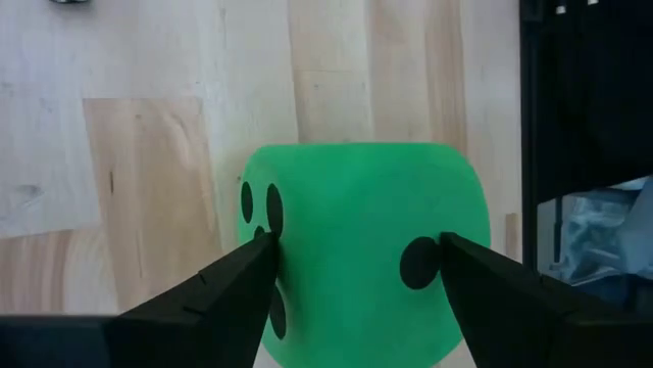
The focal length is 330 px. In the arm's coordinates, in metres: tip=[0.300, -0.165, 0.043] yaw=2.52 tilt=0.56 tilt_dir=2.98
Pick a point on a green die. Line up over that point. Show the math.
Green die: pixel (354, 199)
Spot straight below the gripper: (360, 244)
Gap right in the image ≈ -0.014 m
Gap up in the image ≈ 0.018 m
Image right, in the arm's axes = (cos(yaw), sin(yaw)) = (cos(2.52), sin(2.52)) = (-0.813, 0.582)
Image up, in the arm's axes = (-sin(yaw), cos(yaw)) = (-0.582, -0.813)
Move = gap right · image right + gap up · image up = -0.014 · (-0.813, 0.582) + 0.018 · (-0.582, -0.813) = (0.001, -0.023) m
Goal = tip + move = (0.300, -0.165) + (0.001, -0.023) = (0.301, -0.188) m
Distance to move = √(0.001² + (-0.023)²) = 0.023 m
Lined up already (within 0.02 m)? 0.023 ≥ 0.02, so no
